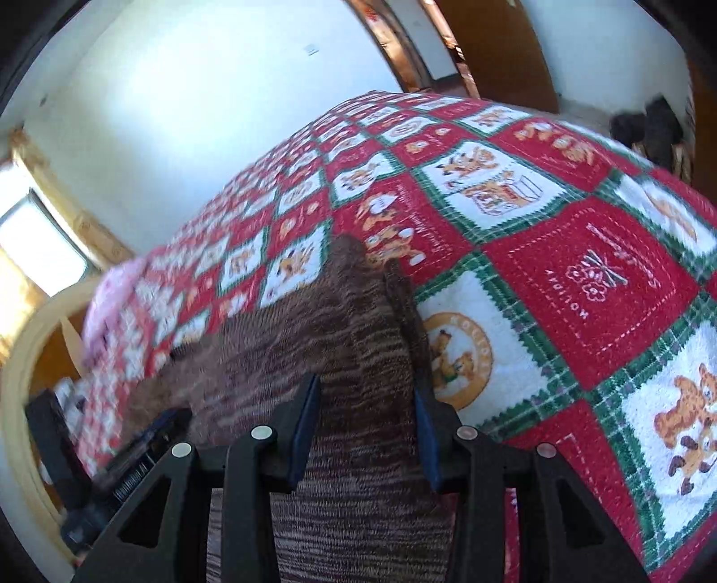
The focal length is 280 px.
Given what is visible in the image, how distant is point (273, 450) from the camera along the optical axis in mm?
72

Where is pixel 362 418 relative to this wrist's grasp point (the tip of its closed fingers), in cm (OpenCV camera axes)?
(-0.1, 1.1, -1.6)

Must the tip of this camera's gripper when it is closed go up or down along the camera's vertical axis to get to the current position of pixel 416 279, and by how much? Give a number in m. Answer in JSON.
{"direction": "up", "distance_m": 0.054}

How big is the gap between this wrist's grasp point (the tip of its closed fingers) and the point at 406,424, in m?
0.032

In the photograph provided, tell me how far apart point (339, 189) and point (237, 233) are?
219 millimetres

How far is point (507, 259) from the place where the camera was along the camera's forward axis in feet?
0.441

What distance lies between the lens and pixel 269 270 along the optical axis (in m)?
0.281

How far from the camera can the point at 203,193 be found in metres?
1.819

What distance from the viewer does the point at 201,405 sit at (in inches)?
7.24

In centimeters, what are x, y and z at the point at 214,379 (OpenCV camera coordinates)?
(-11.6, 5.6, 19.2)

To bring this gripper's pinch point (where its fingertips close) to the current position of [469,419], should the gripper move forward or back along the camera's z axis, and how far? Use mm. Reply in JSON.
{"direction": "back", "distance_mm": 27}

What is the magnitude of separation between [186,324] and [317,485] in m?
0.323

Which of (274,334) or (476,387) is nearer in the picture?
(476,387)

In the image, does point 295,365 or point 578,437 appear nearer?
point 578,437

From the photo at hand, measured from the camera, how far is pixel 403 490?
92mm

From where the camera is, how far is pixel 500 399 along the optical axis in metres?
0.099

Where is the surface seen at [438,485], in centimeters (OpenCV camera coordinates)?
(2.1, 4.8, 6.2)

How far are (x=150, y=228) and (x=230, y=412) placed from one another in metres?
2.566

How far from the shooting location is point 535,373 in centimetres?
9.6

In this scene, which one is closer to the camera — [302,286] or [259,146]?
[302,286]

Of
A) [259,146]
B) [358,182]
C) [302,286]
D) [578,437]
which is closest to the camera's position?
[578,437]

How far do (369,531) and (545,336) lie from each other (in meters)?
0.113

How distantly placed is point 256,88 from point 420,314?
7.162 feet

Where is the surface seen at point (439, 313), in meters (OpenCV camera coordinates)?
(0.041, 0.003, 0.140)

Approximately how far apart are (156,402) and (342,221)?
0.960ft

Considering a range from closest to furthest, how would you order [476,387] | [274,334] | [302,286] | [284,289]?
1. [476,387]
2. [274,334]
3. [302,286]
4. [284,289]

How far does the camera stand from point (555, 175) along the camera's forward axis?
0.472ft
